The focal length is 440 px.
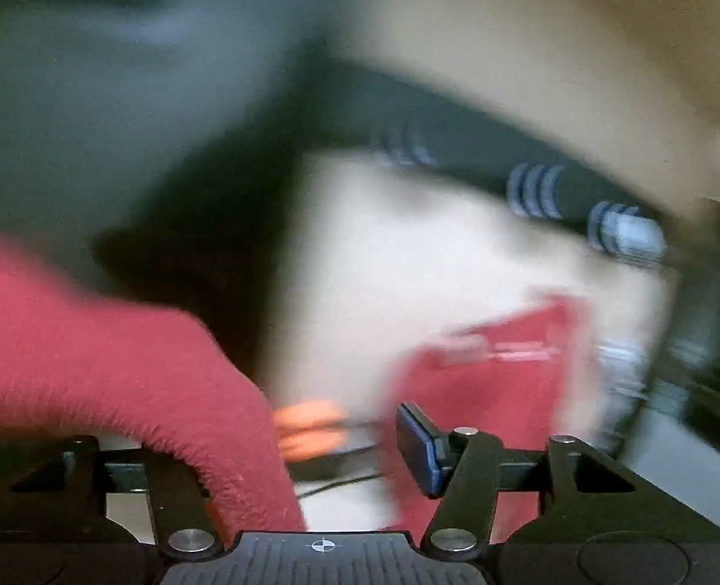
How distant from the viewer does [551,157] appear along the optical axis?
42.4 cm

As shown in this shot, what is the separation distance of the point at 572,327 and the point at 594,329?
8.91 inches

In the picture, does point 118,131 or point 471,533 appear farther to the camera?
point 118,131

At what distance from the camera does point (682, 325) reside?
475 mm

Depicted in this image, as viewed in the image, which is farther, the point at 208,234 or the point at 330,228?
the point at 330,228

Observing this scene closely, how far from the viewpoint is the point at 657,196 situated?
0.494 m

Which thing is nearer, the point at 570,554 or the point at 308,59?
the point at 570,554

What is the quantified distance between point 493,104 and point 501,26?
94 millimetres

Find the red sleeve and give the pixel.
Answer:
(53, 351)

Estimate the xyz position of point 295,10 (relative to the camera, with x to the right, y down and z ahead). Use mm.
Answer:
(-45, -220, 294)

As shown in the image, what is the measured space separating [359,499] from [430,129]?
34.5 cm

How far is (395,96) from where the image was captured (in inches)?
14.61

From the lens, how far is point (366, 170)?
39.8 cm

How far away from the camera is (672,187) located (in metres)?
0.501

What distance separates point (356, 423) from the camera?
427mm

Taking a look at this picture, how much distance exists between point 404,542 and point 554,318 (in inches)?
13.13

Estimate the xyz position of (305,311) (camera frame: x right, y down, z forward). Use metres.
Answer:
(-0.051, 0.018, 0.416)

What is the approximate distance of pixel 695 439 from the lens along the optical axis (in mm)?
421
